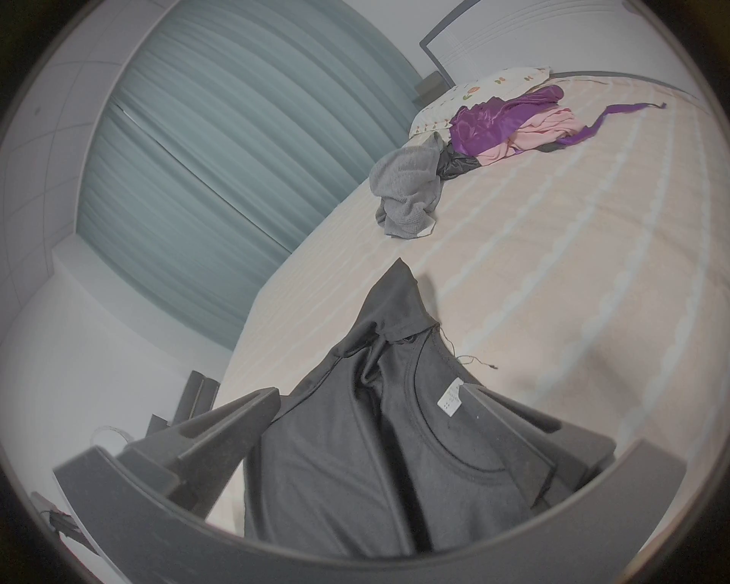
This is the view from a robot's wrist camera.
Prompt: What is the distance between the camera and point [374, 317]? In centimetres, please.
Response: About 24.2 cm.

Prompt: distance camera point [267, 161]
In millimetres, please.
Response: About 1164 mm.

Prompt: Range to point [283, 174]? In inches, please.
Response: About 48.8 in.

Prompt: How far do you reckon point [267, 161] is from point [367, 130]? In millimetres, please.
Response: About 745 mm.

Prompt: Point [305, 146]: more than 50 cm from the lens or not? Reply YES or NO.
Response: YES.

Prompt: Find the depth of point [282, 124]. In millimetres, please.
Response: About 1036 mm.

